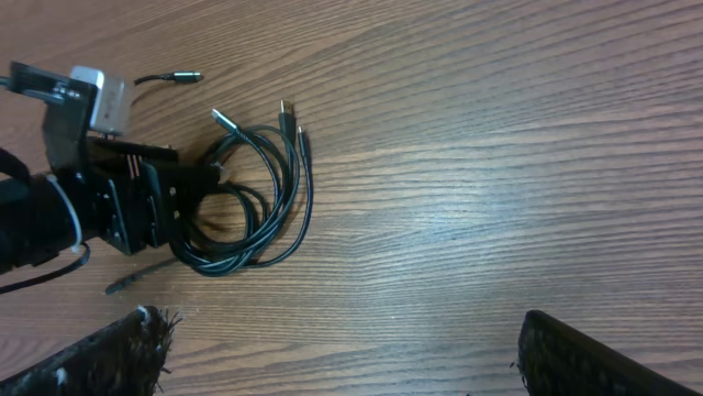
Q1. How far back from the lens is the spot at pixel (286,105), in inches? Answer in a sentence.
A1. Measured from the camera, the spot at pixel (286,105) is 13.7in away.

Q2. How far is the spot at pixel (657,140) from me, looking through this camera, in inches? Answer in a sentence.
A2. Seen from the camera, the spot at pixel (657,140) lies at a depth of 9.7in.

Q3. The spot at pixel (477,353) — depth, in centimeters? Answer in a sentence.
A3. From the viewpoint of this photo, the spot at pixel (477,353) is 26.5cm away.

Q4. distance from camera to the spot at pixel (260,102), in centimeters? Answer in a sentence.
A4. The estimated depth of the spot at pixel (260,102) from the camera is 36.4cm.

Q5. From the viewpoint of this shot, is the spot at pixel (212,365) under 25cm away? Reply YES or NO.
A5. NO

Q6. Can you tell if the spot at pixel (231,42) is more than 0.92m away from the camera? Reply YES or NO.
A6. NO

